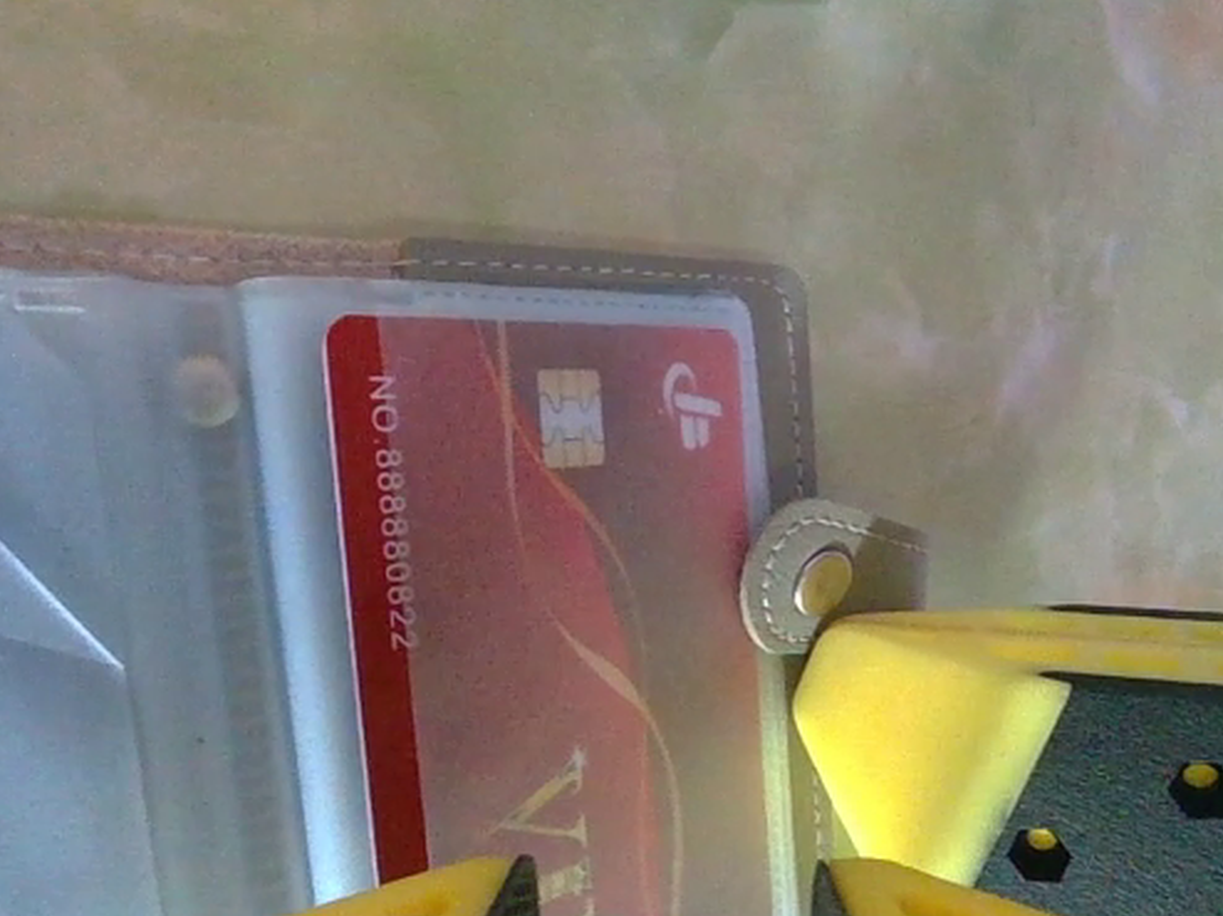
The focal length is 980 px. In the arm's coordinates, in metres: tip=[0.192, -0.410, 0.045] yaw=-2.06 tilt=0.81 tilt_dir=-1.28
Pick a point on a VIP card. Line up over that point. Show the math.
VIP card: at (540, 691)
Spot straight below the gripper: (560, 799)
Error right in the image ≈ -0.003 m
Error up in the image ≈ 0.013 m
Image right, in the arm's axes = (cos(yaw), sin(yaw)) = (cos(-2.06), sin(-2.06)) = (-0.470, -0.883)
Image up, in the arm's axes = (-sin(yaw), cos(yaw)) = (0.883, -0.470)
Move = error right × image right + error up × image up = -0.003 × (-0.470, -0.883) + 0.013 × (0.883, -0.470) = (0.013, -0.003) m
Target = tip + move = (0.192, -0.410) + (0.013, -0.003) = (0.205, -0.413) m
Distance to move = √(0.013² + (-0.003)²) = 0.013 m
Lined up to begin with (within 0.02 m)? 0.013 < 0.02, so yes
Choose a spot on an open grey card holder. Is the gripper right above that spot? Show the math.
Open grey card holder: at (776, 357)
Spot straight below the gripper: (560, 799)
Error right in the image ≈ 0.036 m
Error up in the image ≈ 0.058 m
Image right, in the arm's axes = (cos(yaw), sin(yaw)) = (cos(-2.06), sin(-2.06)) = (-0.470, -0.883)
Image up, in the arm's axes = (-sin(yaw), cos(yaw)) = (0.883, -0.470)
Move = error right × image right + error up × image up = 0.036 × (-0.470, -0.883) + 0.058 × (0.883, -0.470) = (0.034, -0.059) m
Target = tip + move = (0.192, -0.410) + (0.034, -0.059) = (0.226, -0.469) m
Distance to move = √(0.034² + (-0.059)²) = 0.068 m
Lined up (within 0.02 m)? 0.068 ≥ 0.02, so no
